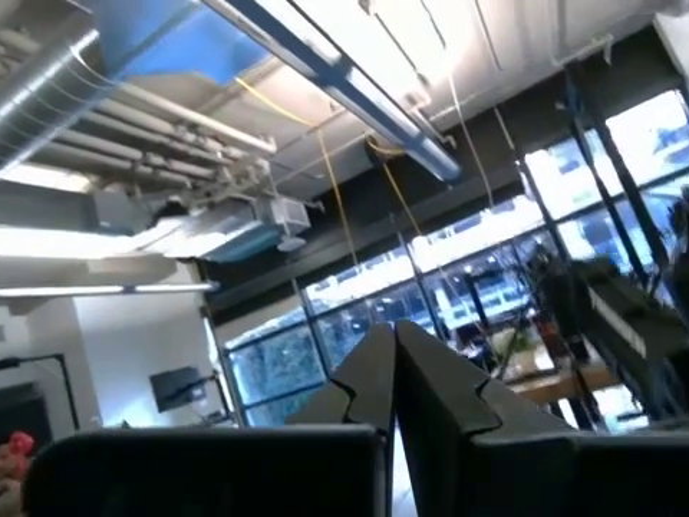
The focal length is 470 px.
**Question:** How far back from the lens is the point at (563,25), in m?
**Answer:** 3.189m

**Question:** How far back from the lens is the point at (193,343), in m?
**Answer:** 4.517m

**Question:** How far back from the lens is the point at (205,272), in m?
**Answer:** 4.788m

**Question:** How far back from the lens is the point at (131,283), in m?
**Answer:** 4.054m

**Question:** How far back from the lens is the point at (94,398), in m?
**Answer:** 3.709m

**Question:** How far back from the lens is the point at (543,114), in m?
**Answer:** 3.780m

